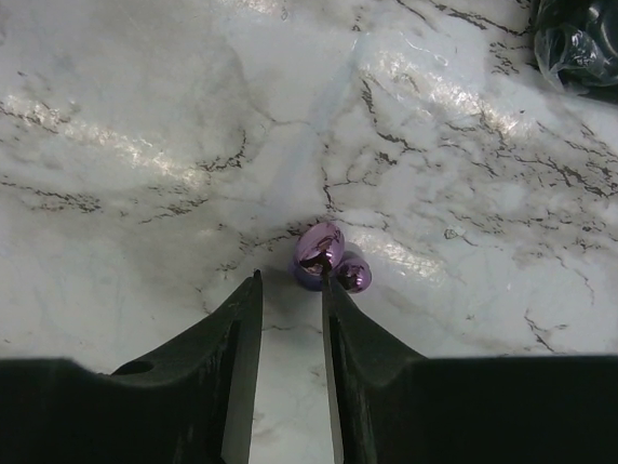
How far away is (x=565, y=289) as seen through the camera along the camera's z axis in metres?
0.163

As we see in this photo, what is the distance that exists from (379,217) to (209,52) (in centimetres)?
7.6

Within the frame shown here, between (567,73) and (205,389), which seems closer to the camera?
(205,389)

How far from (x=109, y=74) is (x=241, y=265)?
74mm

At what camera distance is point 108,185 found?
139mm

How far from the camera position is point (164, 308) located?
15.7 centimetres

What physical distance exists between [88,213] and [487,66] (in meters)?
0.138

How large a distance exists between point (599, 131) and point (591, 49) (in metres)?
0.041

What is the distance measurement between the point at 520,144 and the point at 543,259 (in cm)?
4.6

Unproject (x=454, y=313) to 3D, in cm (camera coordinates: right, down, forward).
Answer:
(5.7, 3.2, 16.5)

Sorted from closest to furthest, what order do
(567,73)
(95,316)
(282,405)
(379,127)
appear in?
1. (567,73)
2. (379,127)
3. (95,316)
4. (282,405)

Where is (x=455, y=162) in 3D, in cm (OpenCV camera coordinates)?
(4.9, -2.3, 14.2)

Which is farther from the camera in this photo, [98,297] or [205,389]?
[98,297]

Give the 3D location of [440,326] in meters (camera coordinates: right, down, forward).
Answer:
(0.052, 0.037, 0.167)

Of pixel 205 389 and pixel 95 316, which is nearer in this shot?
pixel 205 389

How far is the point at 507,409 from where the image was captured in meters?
0.031

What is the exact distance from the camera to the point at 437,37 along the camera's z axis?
12.7 cm

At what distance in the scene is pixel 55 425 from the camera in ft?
0.116

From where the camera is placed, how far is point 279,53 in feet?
0.416

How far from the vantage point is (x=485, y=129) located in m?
0.138

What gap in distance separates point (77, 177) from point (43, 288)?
4.5cm

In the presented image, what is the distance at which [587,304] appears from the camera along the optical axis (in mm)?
167

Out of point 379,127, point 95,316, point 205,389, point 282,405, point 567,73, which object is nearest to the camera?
point 205,389
